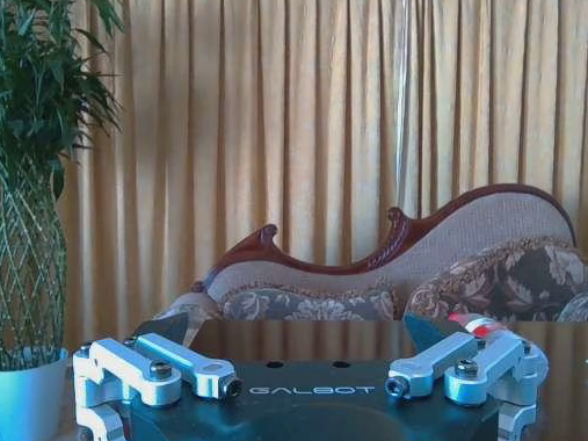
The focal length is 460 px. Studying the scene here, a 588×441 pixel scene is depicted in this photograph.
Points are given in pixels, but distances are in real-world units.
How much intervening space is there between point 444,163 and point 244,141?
44.99 inches

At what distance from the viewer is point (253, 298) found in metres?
1.77

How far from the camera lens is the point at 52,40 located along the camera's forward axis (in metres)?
1.92

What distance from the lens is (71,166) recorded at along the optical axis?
2.50 metres

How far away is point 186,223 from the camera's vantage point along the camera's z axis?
2.59 metres

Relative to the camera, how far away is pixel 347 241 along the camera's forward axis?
2.62 metres

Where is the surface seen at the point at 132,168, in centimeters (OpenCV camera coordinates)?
(-90.8, -29.1, 253.0)

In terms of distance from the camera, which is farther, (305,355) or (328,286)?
(328,286)

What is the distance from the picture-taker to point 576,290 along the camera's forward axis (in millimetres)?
1771

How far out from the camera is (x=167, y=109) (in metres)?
2.52

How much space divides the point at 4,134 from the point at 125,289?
1106 mm

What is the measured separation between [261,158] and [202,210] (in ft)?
1.46

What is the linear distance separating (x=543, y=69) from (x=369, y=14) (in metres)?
1.03

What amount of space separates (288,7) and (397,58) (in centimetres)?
66.5

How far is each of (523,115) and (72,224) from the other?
103.73 inches

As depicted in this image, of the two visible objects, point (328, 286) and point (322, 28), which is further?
point (322, 28)

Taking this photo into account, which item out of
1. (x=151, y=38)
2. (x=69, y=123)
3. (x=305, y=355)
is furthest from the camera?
(x=151, y=38)

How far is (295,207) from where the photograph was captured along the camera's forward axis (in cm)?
256.7

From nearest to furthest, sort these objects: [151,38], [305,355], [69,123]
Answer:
1. [305,355]
2. [69,123]
3. [151,38]

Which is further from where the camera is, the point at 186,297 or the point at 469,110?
the point at 469,110

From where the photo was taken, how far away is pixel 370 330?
31.93 inches

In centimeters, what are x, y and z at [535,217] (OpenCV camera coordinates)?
(104.4, -1.3, 201.7)

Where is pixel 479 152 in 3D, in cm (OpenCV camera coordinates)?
(104.6, -38.5, 261.7)
